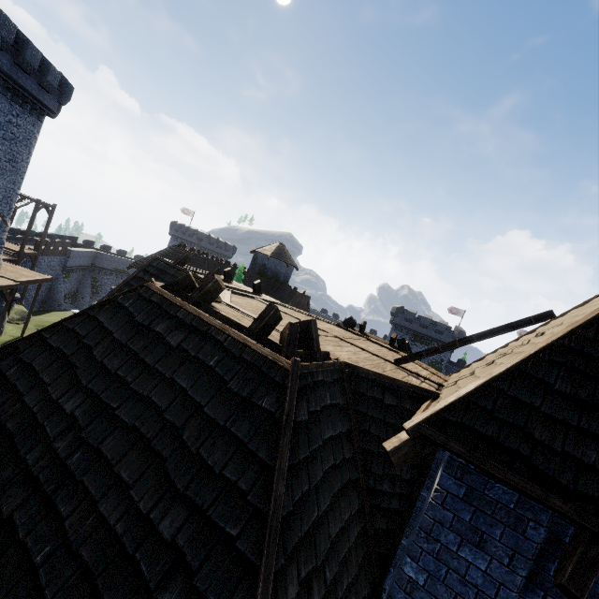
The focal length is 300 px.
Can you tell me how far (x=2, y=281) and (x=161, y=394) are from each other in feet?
100

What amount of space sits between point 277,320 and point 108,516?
2572mm

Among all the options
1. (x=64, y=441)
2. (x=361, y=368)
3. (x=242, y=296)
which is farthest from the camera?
(x=242, y=296)

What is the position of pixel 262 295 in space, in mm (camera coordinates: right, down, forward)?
(-1312, -149, 10625)

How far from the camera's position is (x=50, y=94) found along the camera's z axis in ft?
79.1

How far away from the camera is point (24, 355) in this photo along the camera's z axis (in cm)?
421

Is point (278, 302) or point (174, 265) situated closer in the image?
point (174, 265)

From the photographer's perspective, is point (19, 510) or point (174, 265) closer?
point (19, 510)

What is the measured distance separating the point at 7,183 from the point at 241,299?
1136 inches

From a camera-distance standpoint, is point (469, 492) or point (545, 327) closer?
point (469, 492)

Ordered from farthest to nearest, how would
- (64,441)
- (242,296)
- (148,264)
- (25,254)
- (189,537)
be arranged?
(25,254)
(148,264)
(242,296)
(64,441)
(189,537)

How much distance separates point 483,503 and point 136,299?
16.8ft

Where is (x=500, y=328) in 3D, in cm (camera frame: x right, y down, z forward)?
(389, 57, 580)

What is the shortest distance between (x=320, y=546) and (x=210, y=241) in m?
66.5

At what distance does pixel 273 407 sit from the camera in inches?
117

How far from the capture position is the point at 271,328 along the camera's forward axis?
158 inches

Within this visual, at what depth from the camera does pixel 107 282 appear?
54.9 meters

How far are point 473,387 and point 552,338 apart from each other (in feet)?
3.96

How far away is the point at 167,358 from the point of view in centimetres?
367

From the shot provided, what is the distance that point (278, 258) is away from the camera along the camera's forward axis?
118 ft

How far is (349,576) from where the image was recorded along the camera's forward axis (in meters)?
3.26

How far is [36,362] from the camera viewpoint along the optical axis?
406 cm

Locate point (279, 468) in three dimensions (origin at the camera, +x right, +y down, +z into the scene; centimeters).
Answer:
(-17, 146, 259)
